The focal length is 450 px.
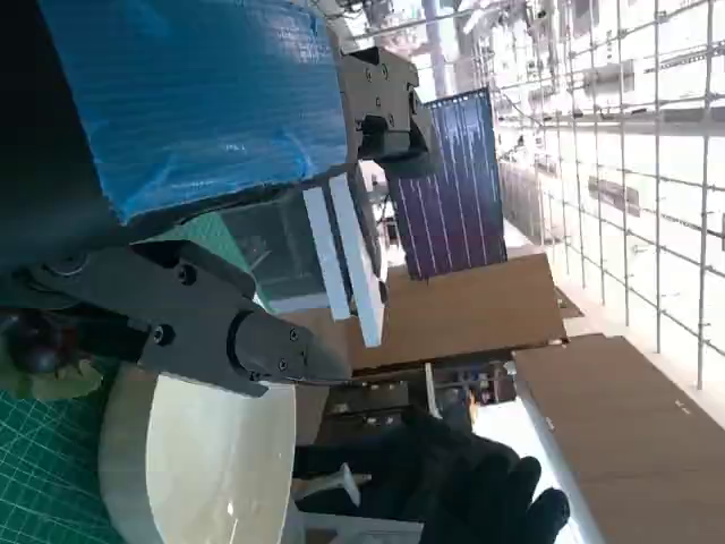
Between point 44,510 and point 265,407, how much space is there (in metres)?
0.247

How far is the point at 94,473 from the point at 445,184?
148.0cm

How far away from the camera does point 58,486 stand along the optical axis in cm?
23.8

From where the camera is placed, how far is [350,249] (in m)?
1.480

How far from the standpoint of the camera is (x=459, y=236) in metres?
1.672

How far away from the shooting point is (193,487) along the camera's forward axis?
0.355 m

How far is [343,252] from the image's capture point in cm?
150.4

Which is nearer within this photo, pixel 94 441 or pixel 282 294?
pixel 94 441

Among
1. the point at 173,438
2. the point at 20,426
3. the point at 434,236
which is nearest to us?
the point at 20,426

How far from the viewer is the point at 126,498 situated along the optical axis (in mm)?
249

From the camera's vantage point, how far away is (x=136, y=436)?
0.843 ft

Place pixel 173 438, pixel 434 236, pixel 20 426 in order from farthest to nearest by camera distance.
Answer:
1. pixel 434 236
2. pixel 173 438
3. pixel 20 426

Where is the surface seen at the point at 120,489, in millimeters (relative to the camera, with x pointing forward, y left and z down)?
(251, 137, 122)

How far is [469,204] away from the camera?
1634 mm

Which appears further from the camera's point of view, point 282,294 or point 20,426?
point 282,294

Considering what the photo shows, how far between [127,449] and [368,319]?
1295 mm

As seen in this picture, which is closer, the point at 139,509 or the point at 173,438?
the point at 139,509

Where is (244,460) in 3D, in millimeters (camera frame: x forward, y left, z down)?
(432, 114, 181)

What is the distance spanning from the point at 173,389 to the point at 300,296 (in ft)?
5.002

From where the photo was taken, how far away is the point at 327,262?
150.3cm

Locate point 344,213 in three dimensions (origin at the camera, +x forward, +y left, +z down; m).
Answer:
(1.453, 0.052, -0.200)

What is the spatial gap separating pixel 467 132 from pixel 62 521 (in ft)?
5.090

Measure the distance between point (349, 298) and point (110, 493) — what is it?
1.305 m
